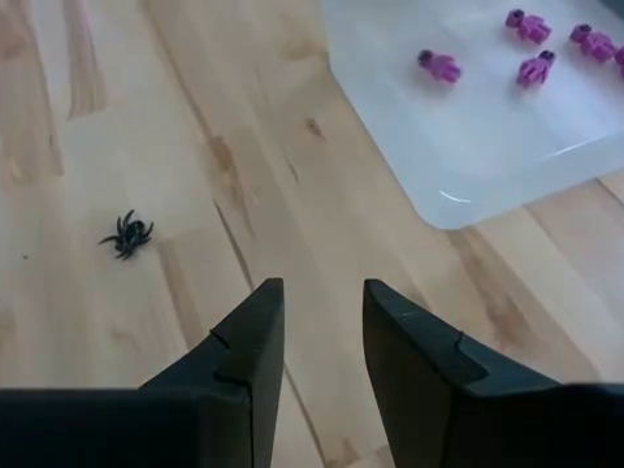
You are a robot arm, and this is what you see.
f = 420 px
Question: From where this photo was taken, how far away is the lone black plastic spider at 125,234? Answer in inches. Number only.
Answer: 10.1

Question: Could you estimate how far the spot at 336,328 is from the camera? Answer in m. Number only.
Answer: 0.233

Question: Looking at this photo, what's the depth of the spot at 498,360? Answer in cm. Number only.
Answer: 6.9

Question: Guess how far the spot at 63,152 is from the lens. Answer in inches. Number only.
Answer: 11.4

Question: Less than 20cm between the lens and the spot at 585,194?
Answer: no

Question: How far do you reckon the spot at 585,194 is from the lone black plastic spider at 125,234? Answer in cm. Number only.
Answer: 28.9

